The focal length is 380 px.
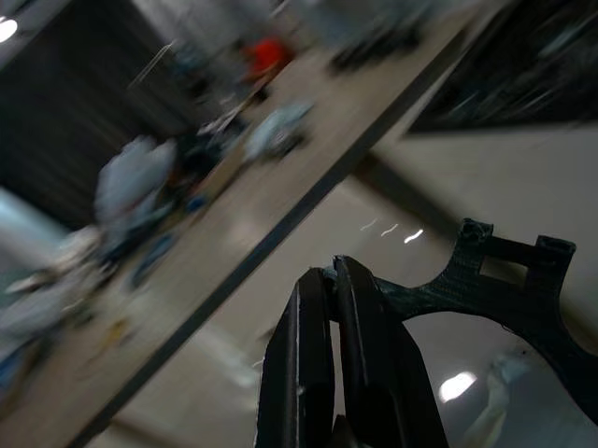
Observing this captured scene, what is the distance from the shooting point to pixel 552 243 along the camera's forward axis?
0.103m

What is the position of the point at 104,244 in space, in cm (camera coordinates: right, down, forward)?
(-44.8, 5.0, 85.9)

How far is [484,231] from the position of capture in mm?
108

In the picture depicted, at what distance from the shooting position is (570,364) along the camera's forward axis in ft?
0.276

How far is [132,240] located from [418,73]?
0.671 metres

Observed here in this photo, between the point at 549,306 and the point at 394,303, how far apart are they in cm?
3.8

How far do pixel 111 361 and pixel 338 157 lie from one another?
423mm

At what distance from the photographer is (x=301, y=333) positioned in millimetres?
77

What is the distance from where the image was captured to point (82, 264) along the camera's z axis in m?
0.916

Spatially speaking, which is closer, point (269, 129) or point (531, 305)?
point (531, 305)

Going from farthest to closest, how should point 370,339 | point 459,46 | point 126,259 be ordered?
point 126,259 → point 459,46 → point 370,339

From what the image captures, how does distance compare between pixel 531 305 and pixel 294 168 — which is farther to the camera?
pixel 294 168

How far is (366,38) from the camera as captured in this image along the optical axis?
0.609 meters

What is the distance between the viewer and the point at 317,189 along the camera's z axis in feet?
1.454

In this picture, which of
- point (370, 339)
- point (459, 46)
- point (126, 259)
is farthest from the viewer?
point (126, 259)

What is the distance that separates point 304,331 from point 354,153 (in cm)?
38.4

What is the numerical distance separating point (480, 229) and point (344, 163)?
13.43 inches

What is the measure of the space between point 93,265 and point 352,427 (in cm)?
94.7

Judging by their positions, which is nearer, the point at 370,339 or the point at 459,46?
the point at 370,339

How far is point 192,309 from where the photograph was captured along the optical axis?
44.9 cm

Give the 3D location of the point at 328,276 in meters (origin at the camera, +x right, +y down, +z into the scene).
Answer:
(0.007, 0.014, 0.100)

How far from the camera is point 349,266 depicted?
0.314 feet

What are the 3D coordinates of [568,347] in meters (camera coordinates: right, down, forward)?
(0.062, 0.029, 0.086)
